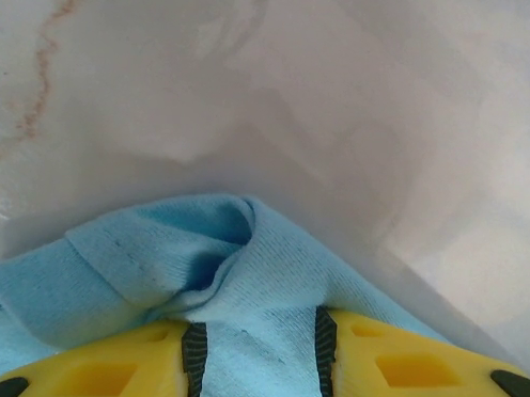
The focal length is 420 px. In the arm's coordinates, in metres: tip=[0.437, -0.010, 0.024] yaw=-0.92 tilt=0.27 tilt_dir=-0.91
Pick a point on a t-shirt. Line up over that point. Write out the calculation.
T-shirt: at (250, 282)
Spot straight below the gripper: (257, 330)
Offset right in the image ~ -0.003 m
Offset up in the image ~ 0.020 m
Image right, in the arm's axes = (cos(yaw), sin(yaw)) = (cos(-0.92), sin(-0.92)) = (0.606, -0.796)
Image up, in the arm's axes = (-sin(yaw), cos(yaw)) = (0.796, 0.606)
Move = offset right * image right + offset up * image up = -0.003 * (0.606, -0.796) + 0.020 * (0.796, 0.606) = (0.014, 0.015) m
Target = tip + move = (0.437, -0.010) + (0.014, 0.015) = (0.451, 0.005) m
Distance to move = sqrt(0.014**2 + 0.015**2) = 0.021 m
Lined up to begin with (within 0.02 m)? 0.021 >= 0.02, so no
